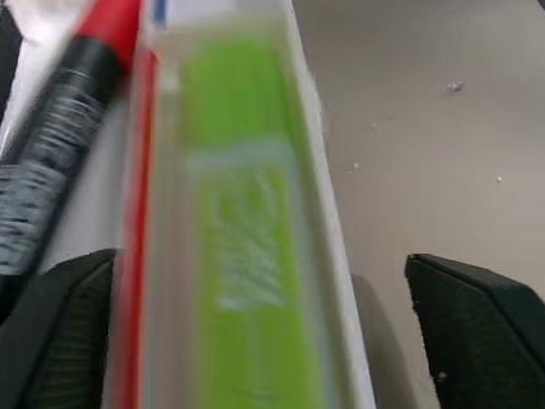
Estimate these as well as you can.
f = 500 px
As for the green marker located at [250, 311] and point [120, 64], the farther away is point [120, 64].
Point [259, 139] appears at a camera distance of 11.0 centimetres.
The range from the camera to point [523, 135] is 14.7 centimetres.
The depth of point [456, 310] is 8.3 centimetres.
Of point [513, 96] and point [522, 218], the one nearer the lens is point [522, 218].
